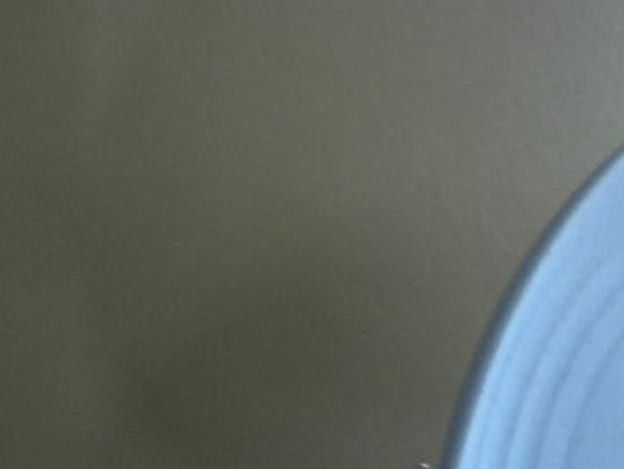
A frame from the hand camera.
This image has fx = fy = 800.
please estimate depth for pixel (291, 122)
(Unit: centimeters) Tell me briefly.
Along the camera's viewing axis, pixel (291, 122) is 23.8 cm out.
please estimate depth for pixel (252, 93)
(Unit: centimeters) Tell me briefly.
Along the camera's viewing axis, pixel (252, 93) is 23.4 cm out.
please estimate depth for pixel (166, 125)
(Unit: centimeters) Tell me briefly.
Along the camera's viewing axis, pixel (166, 125) is 22.9 cm out.
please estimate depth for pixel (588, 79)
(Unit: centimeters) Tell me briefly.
Along the camera's viewing axis, pixel (588, 79) is 26.4 cm out.
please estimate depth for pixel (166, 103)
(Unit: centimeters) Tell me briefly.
Along the camera's viewing axis, pixel (166, 103) is 22.8 cm out.
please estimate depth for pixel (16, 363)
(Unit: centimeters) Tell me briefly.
Along the camera's viewing axis, pixel (16, 363) is 22.7 cm out.
